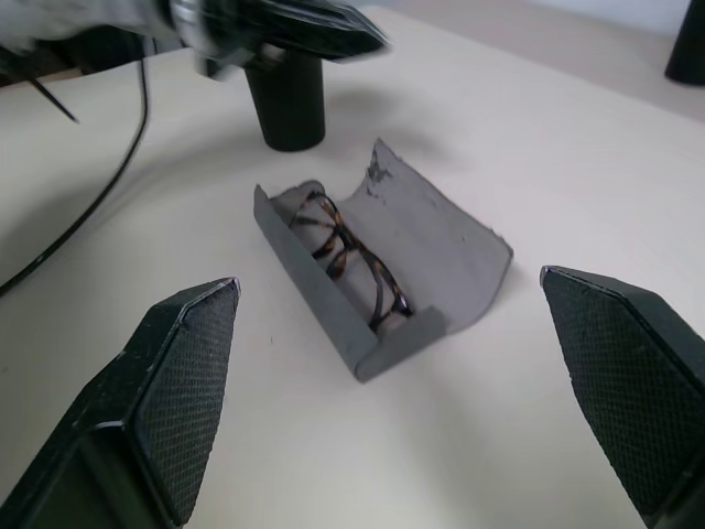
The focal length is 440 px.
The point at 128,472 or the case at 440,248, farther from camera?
case at 440,248
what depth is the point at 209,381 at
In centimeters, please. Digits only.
8.0
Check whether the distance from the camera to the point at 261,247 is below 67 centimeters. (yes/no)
yes
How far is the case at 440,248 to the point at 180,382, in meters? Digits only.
0.243
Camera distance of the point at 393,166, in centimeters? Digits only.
33.3
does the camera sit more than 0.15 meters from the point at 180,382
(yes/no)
no
